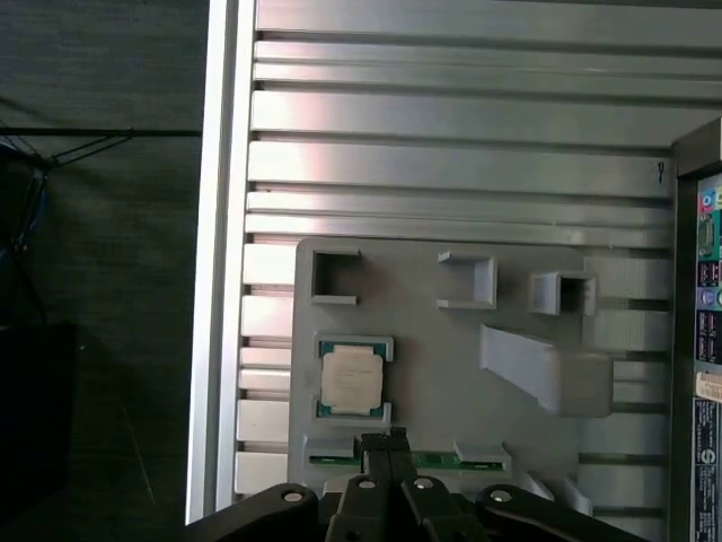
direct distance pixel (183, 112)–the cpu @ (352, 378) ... 114.6 cm.
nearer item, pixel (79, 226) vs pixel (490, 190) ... Pixel (490, 190).
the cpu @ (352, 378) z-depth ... 31.9 cm.
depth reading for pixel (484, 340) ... 33.3 cm.
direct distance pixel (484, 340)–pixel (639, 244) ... 14.4 cm.
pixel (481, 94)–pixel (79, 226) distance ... 120.8 cm.
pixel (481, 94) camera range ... 34.8 cm.
